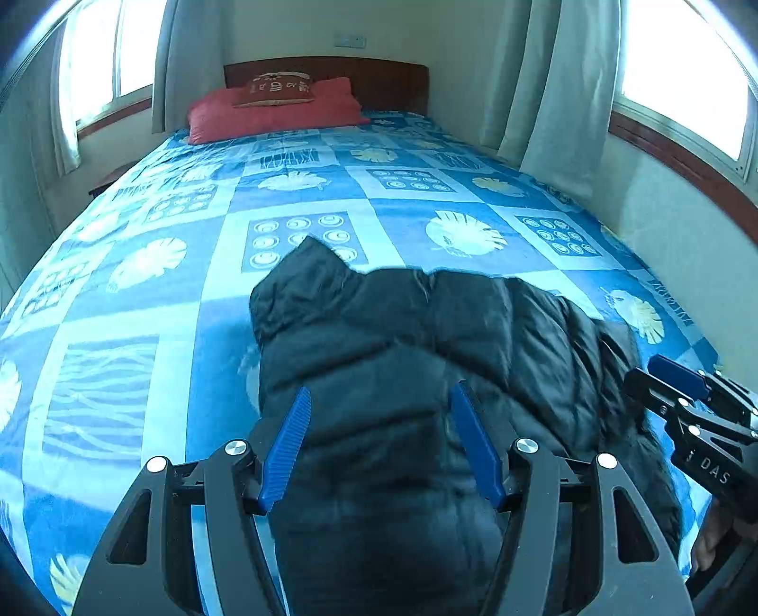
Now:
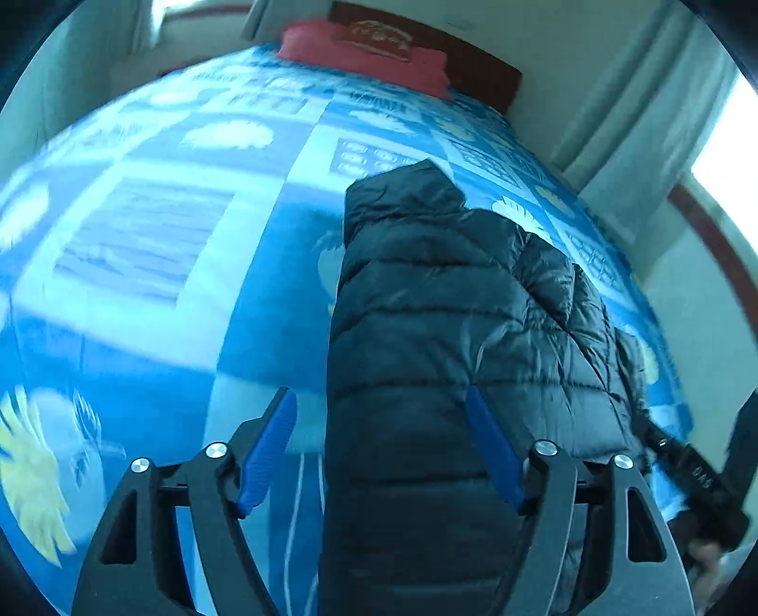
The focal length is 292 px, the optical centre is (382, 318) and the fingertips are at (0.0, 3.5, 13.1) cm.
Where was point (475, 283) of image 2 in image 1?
[372, 380]
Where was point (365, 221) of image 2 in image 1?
[264, 340]
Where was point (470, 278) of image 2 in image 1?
[365, 376]
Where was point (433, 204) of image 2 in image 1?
[315, 296]
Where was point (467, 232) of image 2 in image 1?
[354, 317]
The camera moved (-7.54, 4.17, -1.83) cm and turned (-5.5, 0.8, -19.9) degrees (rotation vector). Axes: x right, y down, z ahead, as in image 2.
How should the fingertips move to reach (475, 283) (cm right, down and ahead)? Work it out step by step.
In image 1: (372, 380)
Lens distortion: small
Without the rotation = (372, 380) rotated by (5.5, -0.8, 19.9) degrees = (353, 344)
Parallax in x = 353 - 475 = -122 px
Pixels from centre = 353 - 382 = -29 px
Depth = (focal length * move right - pixels from centre * move ahead) / parallax = (292 * (-7.54) - (-29) * (-1.83)) / (-122) = (-2201.68 - 53.07) / (-122) = -2254.75 / (-122) = 18.5 cm
Right of the camera: about 6.2 cm
Down from the camera: about -2.3 cm
Offset = (right, down, depth) - fingertips = (6.2, -2.3, 18.5) - (0.0, 3.5, 13.1) = (6.2, -5.8, 5.4) cm
Between the fingers? no
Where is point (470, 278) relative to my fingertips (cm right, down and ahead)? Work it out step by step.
In image 1: (365, 376)
Lens distortion: small
Without the rotation = (365, 376) rotated by (5.5, -0.8, 19.9) degrees = (347, 338)
Parallax in x = 347 - 470 = -123 px
Pixels from centre = 347 - 382 = -35 px
Depth = (focal length * move right - pixels from centre * move ahead) / parallax = (292 * (-7.54) - (-35) * (-1.83)) / (-123) = (-2201.68 - 64.05) / (-123) = -2265.73 / (-123) = 18.4 cm
Right of the camera: about 5.8 cm
Down from the camera: about -2.6 cm
Offset = (right, down, depth) - fingertips = (5.8, -2.6, 18.4) - (0.0, 3.5, 13.1) = (5.8, -6.1, 5.3) cm
Between the fingers? no
